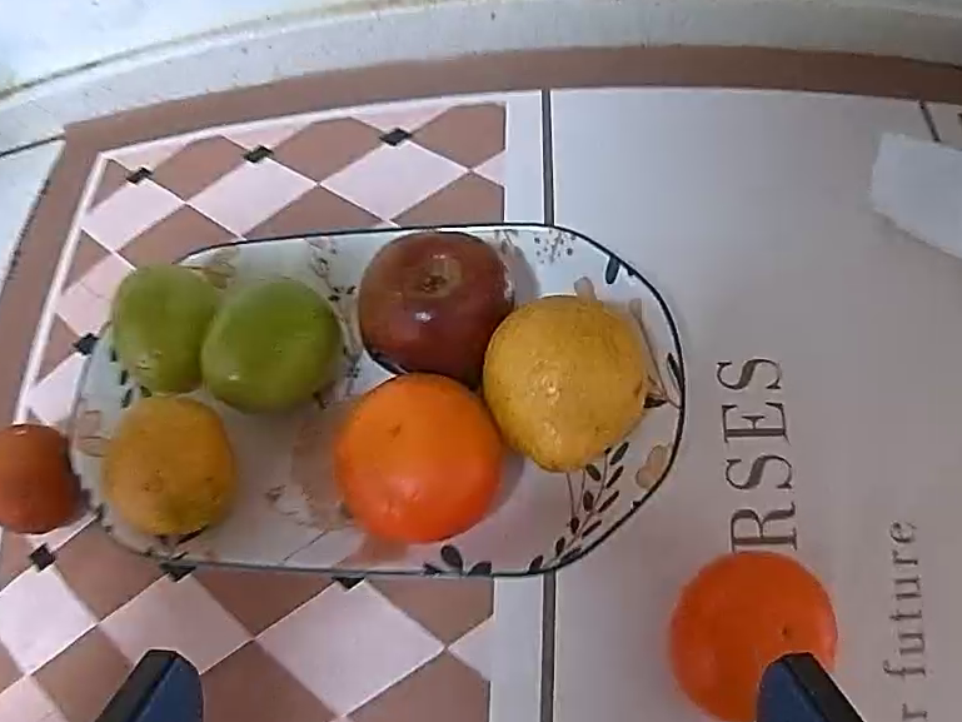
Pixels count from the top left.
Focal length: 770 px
Is it the lemon seen at <562, 383> or the dark orange fruit seen at <21, 477> that's closer to the camera?
=> the lemon
Jaw opening for the lemon seen at <562, 383>?
=> 61 mm
Which one is closer up, the yellow citrus seen at <167, 466> or the crumpled tissue seen at <937, 195>?
=> the yellow citrus
Please give distance of the lemon seen at <562, 383> from the crumpled tissue seen at <937, 195>.
=> 245 mm
Between the dark red apple seen at <437, 300> and the yellow citrus seen at <167, 466>, what's the distance?
=> 124 mm
